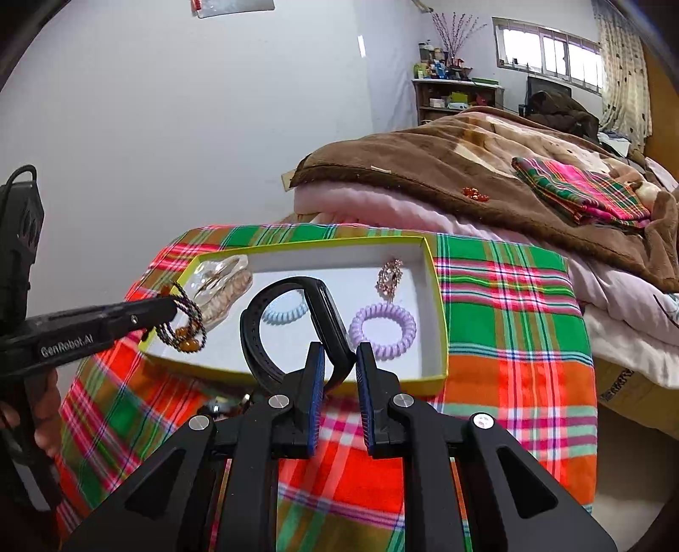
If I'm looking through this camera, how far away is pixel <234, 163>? Its depth is about 0.951 m.
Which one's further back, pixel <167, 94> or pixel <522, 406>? pixel <167, 94>
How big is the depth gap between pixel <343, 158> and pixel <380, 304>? 0.259 m.
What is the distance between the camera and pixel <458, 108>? About 1.585 m from the camera.
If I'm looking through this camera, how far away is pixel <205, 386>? The camera is 0.202 m from pixel <205, 386>.
